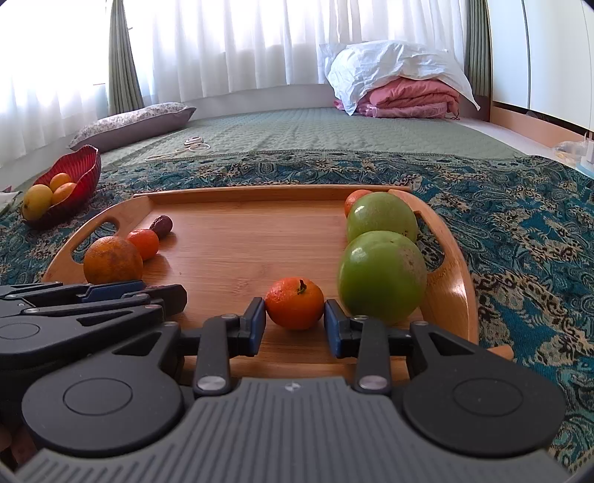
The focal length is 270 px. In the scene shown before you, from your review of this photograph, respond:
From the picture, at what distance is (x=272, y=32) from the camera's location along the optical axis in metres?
1.281

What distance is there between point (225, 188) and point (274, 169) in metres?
0.143

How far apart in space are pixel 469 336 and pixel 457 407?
0.360 ft

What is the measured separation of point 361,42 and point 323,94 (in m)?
0.406

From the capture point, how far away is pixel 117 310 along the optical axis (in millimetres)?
95

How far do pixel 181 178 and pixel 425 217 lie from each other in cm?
41.9

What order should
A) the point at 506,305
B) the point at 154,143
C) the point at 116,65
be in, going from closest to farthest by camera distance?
the point at 506,305 → the point at 154,143 → the point at 116,65

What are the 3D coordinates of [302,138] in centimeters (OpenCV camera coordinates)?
(2.5, -27.7, 75.3)

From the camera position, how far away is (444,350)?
7.5 centimetres

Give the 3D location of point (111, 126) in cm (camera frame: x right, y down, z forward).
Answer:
(-88.6, -53.7, 106.3)

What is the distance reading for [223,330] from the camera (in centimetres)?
8.6

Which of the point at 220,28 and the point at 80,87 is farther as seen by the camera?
the point at 220,28

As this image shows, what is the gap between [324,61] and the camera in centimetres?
133.0

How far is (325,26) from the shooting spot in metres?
1.244

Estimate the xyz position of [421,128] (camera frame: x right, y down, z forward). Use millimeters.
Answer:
(467, -395, 881)

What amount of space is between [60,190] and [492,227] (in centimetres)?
68.3

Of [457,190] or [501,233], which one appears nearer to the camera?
[501,233]

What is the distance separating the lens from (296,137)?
2.520 feet

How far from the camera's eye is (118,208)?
30.2 cm

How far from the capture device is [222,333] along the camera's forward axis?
0.083 m

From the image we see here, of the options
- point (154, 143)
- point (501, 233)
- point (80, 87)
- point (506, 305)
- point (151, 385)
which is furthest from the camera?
point (80, 87)

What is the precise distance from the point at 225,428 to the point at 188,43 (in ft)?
6.128

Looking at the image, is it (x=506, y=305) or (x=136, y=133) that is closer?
(x=506, y=305)
